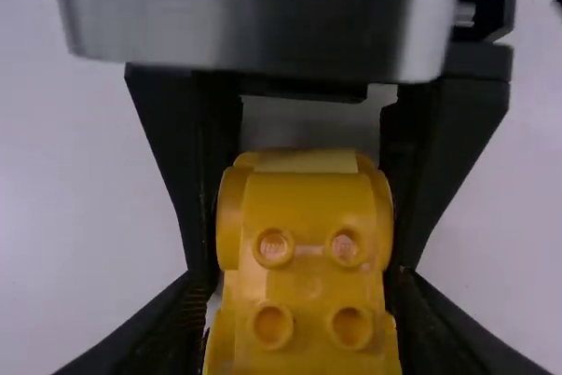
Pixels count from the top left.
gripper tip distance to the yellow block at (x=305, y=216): 0.8 in
